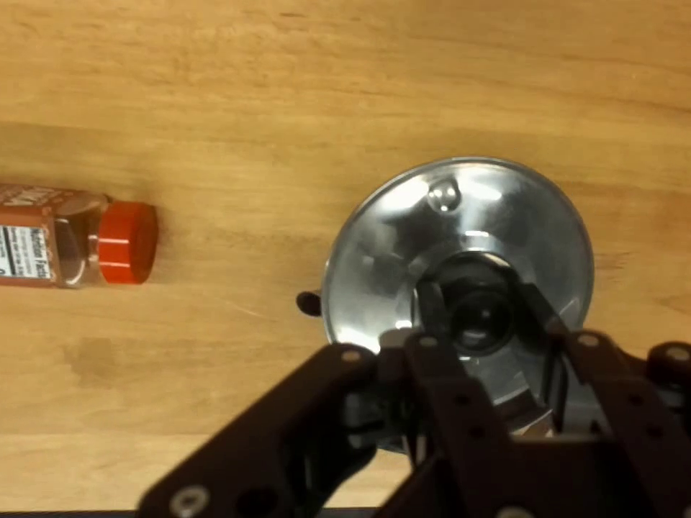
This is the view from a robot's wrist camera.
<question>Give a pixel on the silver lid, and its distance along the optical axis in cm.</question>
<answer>column 387, row 247, 17.1 centimeters</answer>
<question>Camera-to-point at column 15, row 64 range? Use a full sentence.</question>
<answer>The distance between the lens and the point at column 15, row 64 is 27.1 centimeters.</answer>
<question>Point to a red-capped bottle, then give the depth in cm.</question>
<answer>column 20, row 241, 26.2 centimeters</answer>
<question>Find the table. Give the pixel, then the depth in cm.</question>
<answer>column 142, row 130, 28.5 centimeters</answer>
